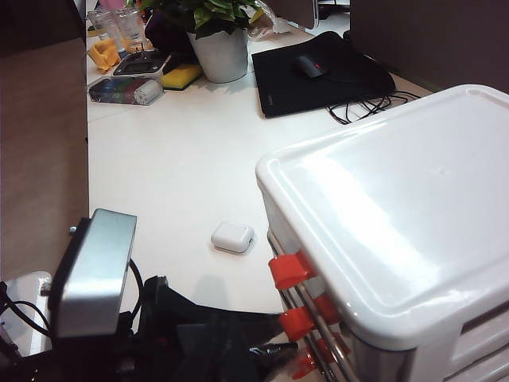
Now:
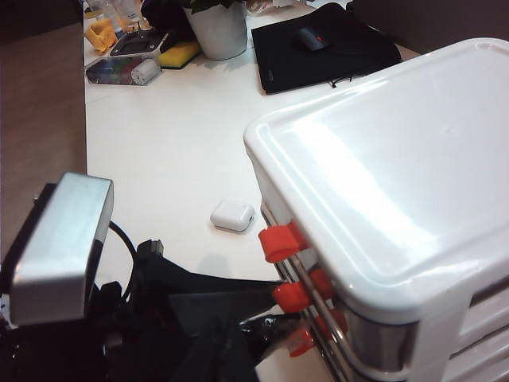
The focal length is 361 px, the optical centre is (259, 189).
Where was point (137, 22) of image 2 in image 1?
[140, 43]
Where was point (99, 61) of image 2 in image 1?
[102, 80]
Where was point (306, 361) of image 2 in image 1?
out of view
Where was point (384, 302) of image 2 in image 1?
[386, 330]
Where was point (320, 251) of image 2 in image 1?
[328, 281]
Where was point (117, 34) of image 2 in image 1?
[120, 54]
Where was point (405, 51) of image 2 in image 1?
[399, 80]
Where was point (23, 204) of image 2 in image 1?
[17, 217]
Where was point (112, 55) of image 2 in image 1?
[115, 74]
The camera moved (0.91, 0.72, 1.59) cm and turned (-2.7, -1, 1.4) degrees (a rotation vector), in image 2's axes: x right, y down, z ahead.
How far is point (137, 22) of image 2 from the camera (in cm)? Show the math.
Match in image 1: (140, 43)
Lens distortion: small
Corrected for the turn = (140, 43) rotated by (2.7, 1, -1.4) degrees = (141, 27)
Disparity in y = 27 - 22 = 5 px, too small to triangulate
Depth by eye ~ 113.7 cm
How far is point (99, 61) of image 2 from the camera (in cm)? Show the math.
Match in image 1: (102, 80)
Lens distortion: small
Corrected for the turn = (102, 80) rotated by (2.7, 1, -1.4) degrees = (104, 66)
Disparity in x = 104 - 99 = 5 px, too small to triangulate
Depth by eye ~ 98.9 cm
